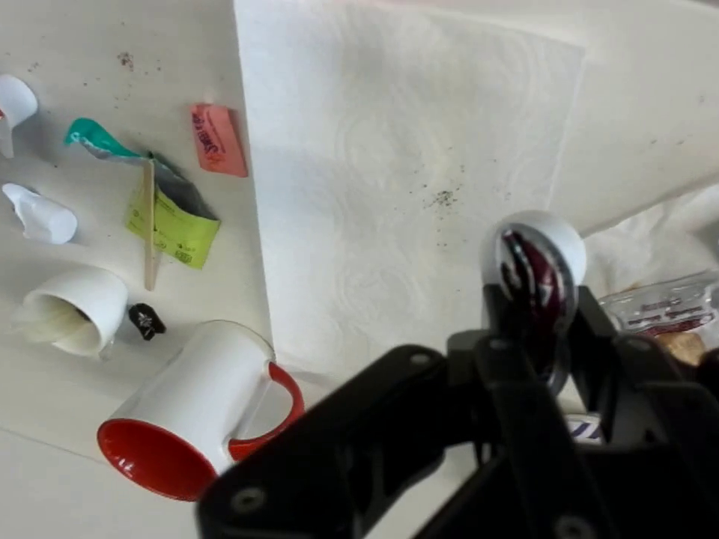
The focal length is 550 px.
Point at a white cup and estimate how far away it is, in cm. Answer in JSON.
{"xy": [100, 300], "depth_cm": 41.4}
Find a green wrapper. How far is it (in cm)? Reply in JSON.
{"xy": [183, 224], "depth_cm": 37.2}
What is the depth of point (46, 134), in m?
0.368
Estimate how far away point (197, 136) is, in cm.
33.5
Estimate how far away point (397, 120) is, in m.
0.304
